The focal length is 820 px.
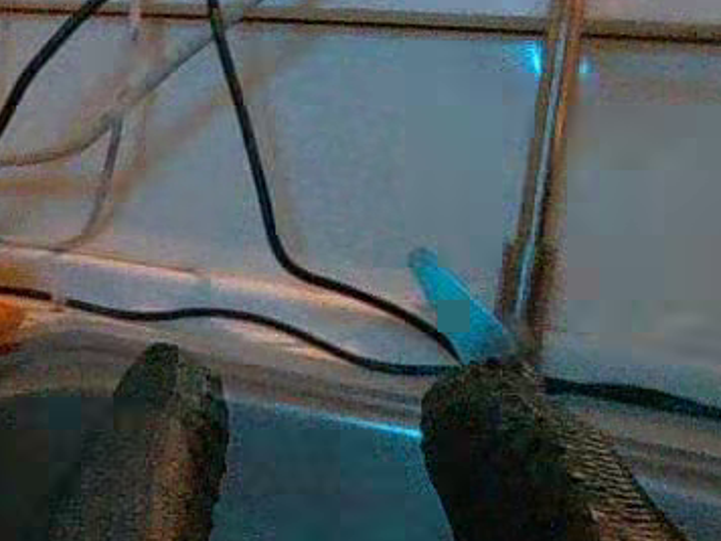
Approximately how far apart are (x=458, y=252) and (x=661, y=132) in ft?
0.378

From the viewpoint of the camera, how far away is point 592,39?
0.429 meters

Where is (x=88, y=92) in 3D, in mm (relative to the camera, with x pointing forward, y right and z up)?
(507, -173, 113)

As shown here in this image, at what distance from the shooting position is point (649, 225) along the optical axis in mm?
438

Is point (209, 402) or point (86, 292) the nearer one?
point (209, 402)

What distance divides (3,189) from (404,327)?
29.2 cm

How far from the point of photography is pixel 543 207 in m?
0.404

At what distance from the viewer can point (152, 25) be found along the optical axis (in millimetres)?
491

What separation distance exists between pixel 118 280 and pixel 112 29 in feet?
0.514

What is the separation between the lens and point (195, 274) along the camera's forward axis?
515mm

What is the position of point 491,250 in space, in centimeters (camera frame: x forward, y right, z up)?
(44.5, 6.8, 1.0)

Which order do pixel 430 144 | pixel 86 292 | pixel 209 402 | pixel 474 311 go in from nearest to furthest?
pixel 209 402 → pixel 474 311 → pixel 430 144 → pixel 86 292

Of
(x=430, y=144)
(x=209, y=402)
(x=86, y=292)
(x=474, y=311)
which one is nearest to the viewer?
(x=209, y=402)

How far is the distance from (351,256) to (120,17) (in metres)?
0.204

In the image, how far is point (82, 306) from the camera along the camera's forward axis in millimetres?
521

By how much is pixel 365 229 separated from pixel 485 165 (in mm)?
75

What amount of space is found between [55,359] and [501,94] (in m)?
0.274

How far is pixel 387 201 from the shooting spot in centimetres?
45.9

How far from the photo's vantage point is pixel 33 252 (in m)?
0.539

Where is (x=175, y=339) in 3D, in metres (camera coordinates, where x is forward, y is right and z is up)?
(0.482, -0.112, -0.041)

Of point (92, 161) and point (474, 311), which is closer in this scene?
point (474, 311)

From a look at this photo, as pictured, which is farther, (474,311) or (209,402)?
(474,311)

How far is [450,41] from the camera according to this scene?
0.442 meters
